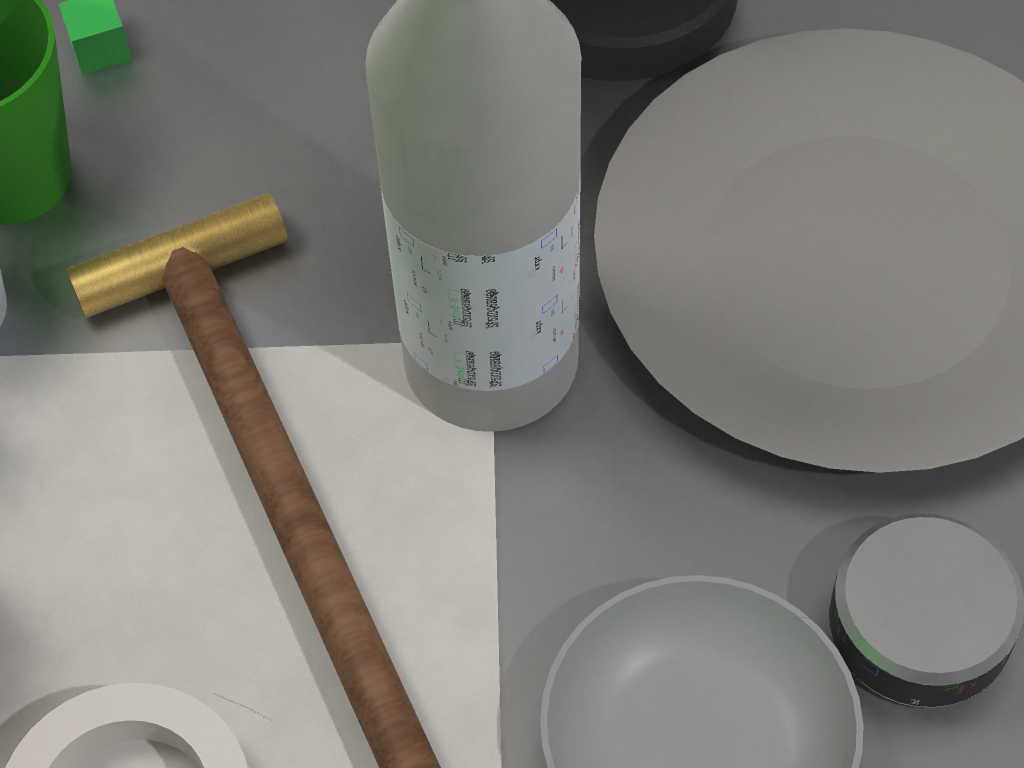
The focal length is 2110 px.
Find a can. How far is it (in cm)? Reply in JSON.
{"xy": [926, 610], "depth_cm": 94.6}
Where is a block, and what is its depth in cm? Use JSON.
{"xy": [95, 33], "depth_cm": 113.5}
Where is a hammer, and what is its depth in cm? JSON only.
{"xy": [266, 449], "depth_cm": 100.5}
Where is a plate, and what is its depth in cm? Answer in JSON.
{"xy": [829, 248], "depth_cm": 108.3}
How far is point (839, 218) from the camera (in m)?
1.092
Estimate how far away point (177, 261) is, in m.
1.061
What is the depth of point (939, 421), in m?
1.020
